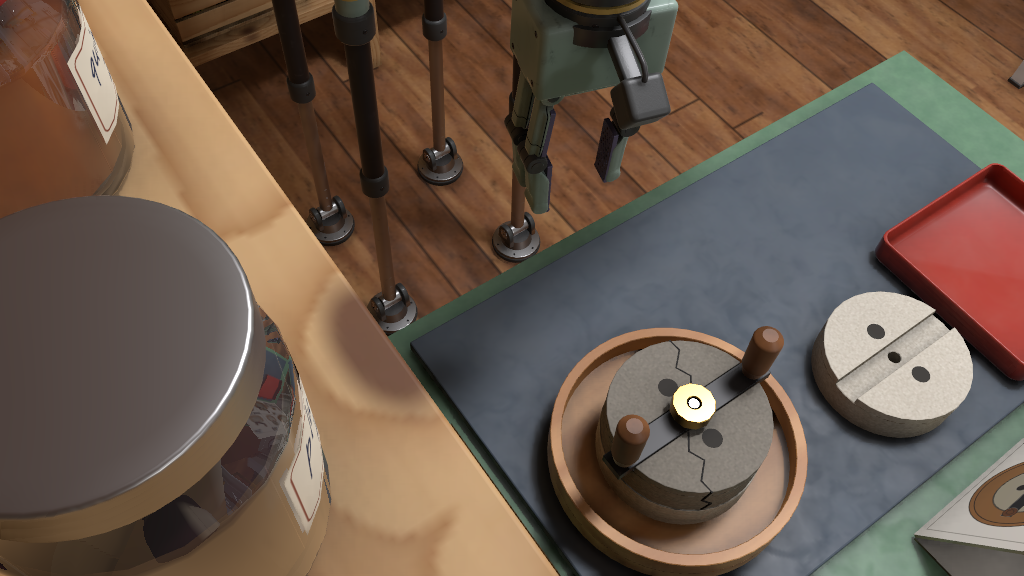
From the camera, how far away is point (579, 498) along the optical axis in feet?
2.33

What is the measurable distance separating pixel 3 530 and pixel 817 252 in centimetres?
85.1

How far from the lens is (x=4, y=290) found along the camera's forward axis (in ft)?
0.54

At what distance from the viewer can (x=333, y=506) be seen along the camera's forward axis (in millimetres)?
238

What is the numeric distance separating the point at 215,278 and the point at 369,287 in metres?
1.63

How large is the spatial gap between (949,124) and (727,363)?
500 mm

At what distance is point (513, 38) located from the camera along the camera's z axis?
0.55 m

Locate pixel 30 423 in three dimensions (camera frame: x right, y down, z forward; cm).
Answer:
(-8.0, 2.3, 15.1)

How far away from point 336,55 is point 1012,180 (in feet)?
5.20

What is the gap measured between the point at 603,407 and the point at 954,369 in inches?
12.42

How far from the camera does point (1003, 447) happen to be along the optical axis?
804 millimetres

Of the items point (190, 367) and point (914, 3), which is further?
point (914, 3)

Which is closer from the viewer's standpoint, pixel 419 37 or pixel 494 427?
pixel 494 427

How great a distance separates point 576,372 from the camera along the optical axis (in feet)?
2.53

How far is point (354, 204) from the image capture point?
1895 millimetres

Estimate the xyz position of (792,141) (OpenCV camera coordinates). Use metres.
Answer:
(0.304, -0.159, 0.984)

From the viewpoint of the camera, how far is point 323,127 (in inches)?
79.19

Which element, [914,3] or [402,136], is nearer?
[402,136]

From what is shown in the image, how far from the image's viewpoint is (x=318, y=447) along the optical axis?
21.5 centimetres

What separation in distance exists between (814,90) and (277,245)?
2.06 m

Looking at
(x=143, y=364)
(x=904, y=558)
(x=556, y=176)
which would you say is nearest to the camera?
(x=143, y=364)

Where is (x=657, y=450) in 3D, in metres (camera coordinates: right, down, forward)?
(0.110, 0.123, 0.685)

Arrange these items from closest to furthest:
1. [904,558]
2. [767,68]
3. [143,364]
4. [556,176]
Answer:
[143,364], [904,558], [556,176], [767,68]
